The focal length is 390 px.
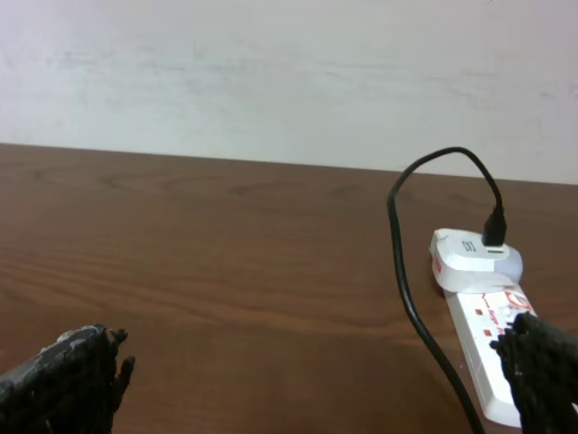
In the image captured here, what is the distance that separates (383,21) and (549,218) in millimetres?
334

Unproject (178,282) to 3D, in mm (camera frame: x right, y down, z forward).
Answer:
(-104, 62, 374)

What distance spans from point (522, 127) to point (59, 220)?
2.075ft

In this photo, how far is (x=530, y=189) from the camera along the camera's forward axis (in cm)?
55.0

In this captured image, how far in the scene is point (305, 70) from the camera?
557mm

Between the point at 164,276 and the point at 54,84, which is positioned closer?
the point at 164,276

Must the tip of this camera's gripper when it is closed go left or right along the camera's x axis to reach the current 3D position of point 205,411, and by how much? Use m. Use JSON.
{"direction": "left", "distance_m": 0.058}

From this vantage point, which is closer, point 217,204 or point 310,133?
point 217,204

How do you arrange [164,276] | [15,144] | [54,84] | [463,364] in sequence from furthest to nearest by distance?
[15,144]
[54,84]
[164,276]
[463,364]

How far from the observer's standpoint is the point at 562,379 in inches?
2.80

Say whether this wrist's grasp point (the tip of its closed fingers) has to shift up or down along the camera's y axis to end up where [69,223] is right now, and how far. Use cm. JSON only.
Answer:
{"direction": "up", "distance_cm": 2.7}

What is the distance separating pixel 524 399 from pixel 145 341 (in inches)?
11.37

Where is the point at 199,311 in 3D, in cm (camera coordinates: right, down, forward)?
(-7.8, 8.2, 34.2)

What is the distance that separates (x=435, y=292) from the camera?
361 millimetres

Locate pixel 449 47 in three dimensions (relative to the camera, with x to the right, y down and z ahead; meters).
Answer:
(0.217, -0.229, 0.517)

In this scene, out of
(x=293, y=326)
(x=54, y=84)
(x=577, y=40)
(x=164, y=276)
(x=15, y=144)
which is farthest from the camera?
(x=15, y=144)

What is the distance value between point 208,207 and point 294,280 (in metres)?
0.178

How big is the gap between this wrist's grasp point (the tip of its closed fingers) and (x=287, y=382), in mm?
204

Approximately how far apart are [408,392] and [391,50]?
44.0 centimetres

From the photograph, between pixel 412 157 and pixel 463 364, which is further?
pixel 412 157

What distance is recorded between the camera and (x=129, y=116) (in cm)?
62.4

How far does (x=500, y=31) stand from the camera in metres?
0.499

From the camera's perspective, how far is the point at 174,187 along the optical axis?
1.791 feet

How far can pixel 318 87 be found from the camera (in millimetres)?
566

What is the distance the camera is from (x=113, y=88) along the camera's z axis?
0.604 meters

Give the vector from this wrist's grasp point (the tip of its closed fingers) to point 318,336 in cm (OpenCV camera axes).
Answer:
(2.1, 6.3, 22.2)

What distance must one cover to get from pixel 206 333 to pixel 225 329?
1.6 cm
